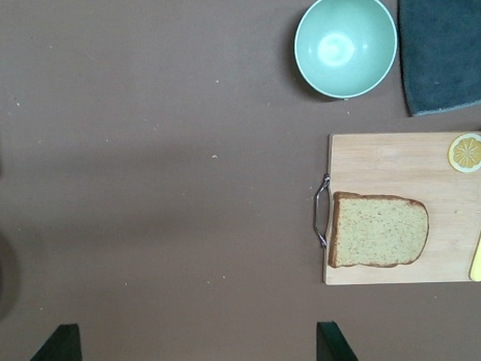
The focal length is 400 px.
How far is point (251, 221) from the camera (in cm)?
62.0
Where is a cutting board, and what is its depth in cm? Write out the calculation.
Position in the image: (404, 165)
Edges: (433, 133), (436, 281)
Apparent span = √((436 - 433)² + (281 - 133)²) = 148 px
Physical span ≈ 23.7 cm
Depth = focal length · physical span / apparent span = 400 · 23.7 / 148 = 64.1 cm
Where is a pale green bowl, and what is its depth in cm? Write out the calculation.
Position in the image: (346, 31)
Edges: (294, 44), (396, 44)
Apparent span = 396 - 294 = 102 px
Physical span ≈ 13.0 cm
Depth = focal length · physical span / apparent span = 400 · 13.0 / 102 = 51.0 cm
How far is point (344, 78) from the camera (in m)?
0.554
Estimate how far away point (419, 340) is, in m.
0.670
